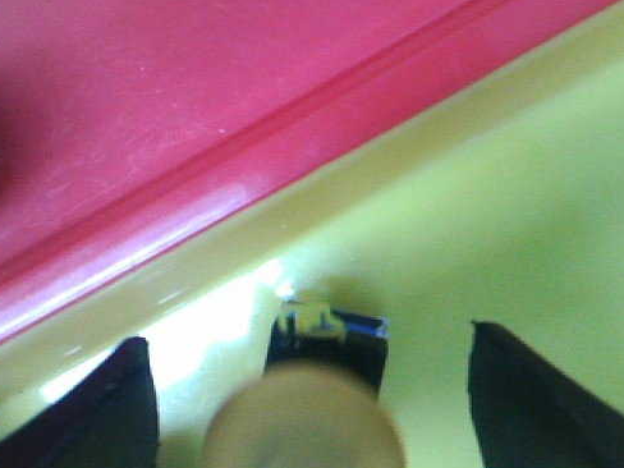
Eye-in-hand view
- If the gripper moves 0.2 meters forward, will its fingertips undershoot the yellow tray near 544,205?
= No.
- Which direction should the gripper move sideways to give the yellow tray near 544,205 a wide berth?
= left
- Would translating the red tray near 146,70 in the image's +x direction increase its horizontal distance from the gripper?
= No.
